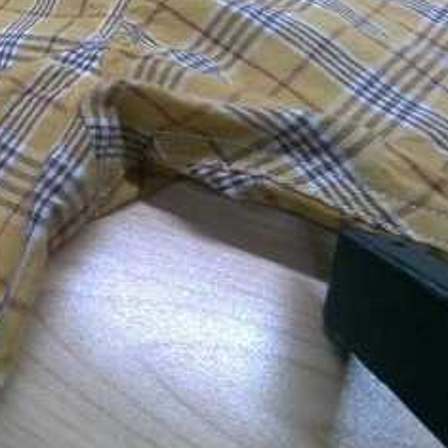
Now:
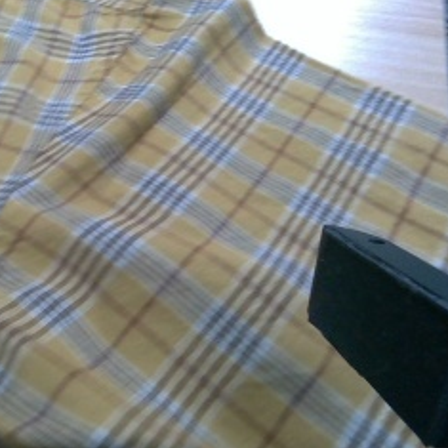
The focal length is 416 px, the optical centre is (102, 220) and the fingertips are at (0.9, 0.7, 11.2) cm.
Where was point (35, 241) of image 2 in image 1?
[176, 11]
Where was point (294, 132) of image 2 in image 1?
out of view
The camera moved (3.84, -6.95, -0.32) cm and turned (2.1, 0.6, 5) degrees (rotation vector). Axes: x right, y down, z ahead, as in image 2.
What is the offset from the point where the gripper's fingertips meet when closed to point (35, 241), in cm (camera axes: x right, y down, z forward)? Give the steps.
Same point in image 1: (176, 11)
Lens distortion: small
Without the rotation = (176, 11) rotated by (-2.1, -0.6, -5) degrees = (153, 25)
Disparity in y = 25 - 241 = -216 px
Pixels from centre = 25 - 220 = -195 px
Depth = (focal length * move down - pixels from centre * move ahead) / disparity = (416 * (-6.95) - (-195) * (-0.32)) / (-216) = (-2891.2 - 62.4) / (-216) = -2953.6 / (-216) = 13.7 cm
Right of the camera = (x - centre x) * depth / focal length = (35 - 102) * 13.7 / 416 = -2.2 cm
Down from the camera = (y - centre y) * depth / focal length = (241 - 220) * 13.7 / 416 = 0.7 cm
From the fingertips = (right, down, depth) - fingertips = (-2.2, 0.7, 13.7) - (0.9, 0.7, 11.2) = (-3.1, 0.0, 2.5) cm
Is that point where the fingertips would close? no
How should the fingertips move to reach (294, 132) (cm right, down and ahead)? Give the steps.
Same point in image 1: out of view, so can't triangulate
Estimated depth ≈ 16.8 cm
Right of the camera = (x - centre x) * depth / focal length = (294 - 102) * 16.8 / 416 = 7.8 cm
Down from the camera = (y - centre y) * depth / focal length = (132 - 220) * 16.8 / 416 = -3.6 cm
From the fingertips = (right, down, depth) - fingertips = (7.8, -3.6, 16.8) - (0.9, 0.7, 11.2) = (6.9, -4.3, 5.6) cm
Is that point where the fingertips would close? no
